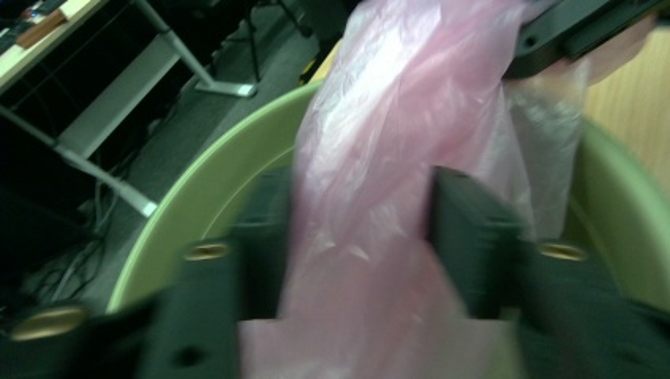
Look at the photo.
Query: In three-dimensional space, how far apart are the bin at x=196, y=207 and the bag at x=380, y=158, in cm? Number only.
Result: 13.7
Query: In three-dimensional space, how far apart are the surface at x=206, y=63 and the surface at x=457, y=100, in cm? Number only.
Result: 216.4
Query: In three-dimensional space, how far apart are the surface at x=68, y=171 and the surface at x=41, y=152, in cm? Number only.
Result: 14.3
